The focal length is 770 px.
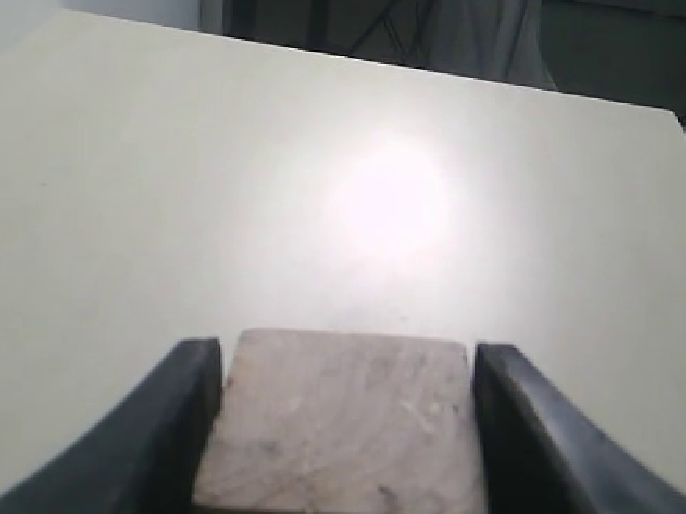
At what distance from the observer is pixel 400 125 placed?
0.726 m

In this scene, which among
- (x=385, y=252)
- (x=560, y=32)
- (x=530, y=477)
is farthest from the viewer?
(x=560, y=32)

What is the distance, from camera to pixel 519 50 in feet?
6.831

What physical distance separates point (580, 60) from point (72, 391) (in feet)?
7.942

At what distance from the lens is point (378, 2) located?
3.075 m

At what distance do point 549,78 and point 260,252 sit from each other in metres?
1.846

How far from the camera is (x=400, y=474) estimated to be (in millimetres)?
82

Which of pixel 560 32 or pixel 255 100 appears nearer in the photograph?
pixel 255 100

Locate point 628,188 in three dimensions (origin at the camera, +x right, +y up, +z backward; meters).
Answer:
(0.255, 0.062, -0.685)

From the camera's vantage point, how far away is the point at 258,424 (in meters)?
0.101

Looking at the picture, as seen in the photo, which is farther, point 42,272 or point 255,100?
point 255,100

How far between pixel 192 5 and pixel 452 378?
1.383 meters

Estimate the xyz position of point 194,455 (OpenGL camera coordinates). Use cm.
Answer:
(-1.8, -2.4, -9.8)

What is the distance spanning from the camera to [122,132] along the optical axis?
2.114 ft

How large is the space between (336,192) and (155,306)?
19.3cm

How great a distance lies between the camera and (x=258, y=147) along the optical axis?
25.74 inches

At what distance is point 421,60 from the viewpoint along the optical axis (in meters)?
2.661

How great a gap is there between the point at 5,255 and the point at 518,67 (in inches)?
72.85

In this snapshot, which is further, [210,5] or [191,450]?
[210,5]

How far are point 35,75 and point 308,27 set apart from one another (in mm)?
2103

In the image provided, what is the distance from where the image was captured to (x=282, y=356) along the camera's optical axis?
0.114m

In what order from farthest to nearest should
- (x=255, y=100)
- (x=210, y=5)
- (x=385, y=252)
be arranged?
1. (x=210, y=5)
2. (x=255, y=100)
3. (x=385, y=252)

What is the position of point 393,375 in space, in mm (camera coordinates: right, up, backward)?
(7, -16, -108)
